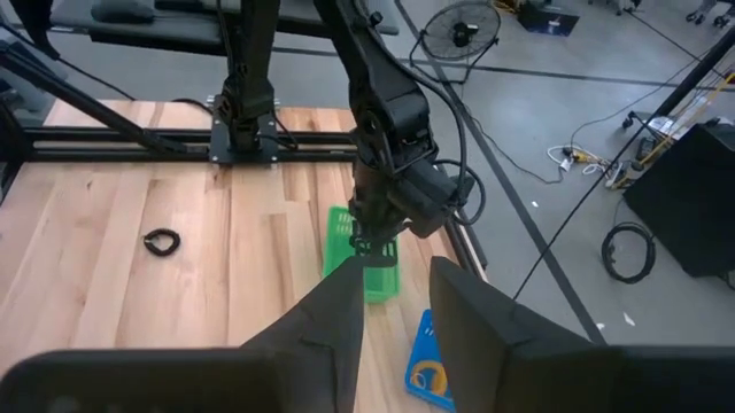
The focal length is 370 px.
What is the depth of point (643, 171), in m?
2.342
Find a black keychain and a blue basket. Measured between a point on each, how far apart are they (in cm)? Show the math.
Black keychain: at (162, 252), depth ≈ 56.4 cm
Blue basket: at (425, 361), depth ≈ 52.6 cm
Gap across the image ≈ 42.2 cm
Depth gap = 56.4 - 52.6 = 3.8 cm
Distance = √(gap across the image² + depth gap²) = √(42.2² + 3.8²) = 42.4 cm
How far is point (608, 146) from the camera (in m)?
2.705
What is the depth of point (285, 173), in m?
0.728
